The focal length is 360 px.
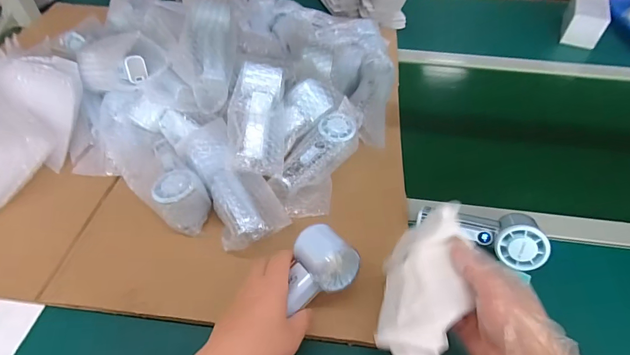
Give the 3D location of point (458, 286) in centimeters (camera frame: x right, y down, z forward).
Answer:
(13.0, 9.9, 32.3)

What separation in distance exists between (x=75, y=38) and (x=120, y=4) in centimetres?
10.5

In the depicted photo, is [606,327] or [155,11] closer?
[155,11]

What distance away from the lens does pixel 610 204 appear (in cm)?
112.5

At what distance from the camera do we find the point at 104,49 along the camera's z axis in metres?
0.536

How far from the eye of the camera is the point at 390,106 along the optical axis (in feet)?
2.245

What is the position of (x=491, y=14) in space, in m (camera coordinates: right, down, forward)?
(0.569, -0.525, 1.152)

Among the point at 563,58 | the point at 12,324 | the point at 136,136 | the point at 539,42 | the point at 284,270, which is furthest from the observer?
the point at 539,42

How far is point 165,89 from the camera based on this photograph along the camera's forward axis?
1.773 ft

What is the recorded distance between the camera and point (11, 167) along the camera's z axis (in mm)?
480

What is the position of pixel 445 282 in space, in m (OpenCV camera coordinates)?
(0.120, 0.097, 0.328)

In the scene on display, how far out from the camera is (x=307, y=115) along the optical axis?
0.526m

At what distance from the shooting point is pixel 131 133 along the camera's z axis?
0.535 m

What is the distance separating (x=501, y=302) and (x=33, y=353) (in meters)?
0.495

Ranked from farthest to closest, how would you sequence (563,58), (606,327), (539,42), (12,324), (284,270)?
(539,42)
(563,58)
(606,327)
(12,324)
(284,270)

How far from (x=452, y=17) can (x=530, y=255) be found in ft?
3.615

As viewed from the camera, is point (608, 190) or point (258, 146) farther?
point (608, 190)

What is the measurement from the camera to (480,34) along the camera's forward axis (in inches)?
47.26

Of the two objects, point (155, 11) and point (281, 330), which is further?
point (155, 11)

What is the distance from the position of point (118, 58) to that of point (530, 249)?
61.5 cm

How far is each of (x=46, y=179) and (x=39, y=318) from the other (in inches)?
8.17

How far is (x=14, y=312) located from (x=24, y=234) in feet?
0.397

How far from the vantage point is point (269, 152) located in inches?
19.09
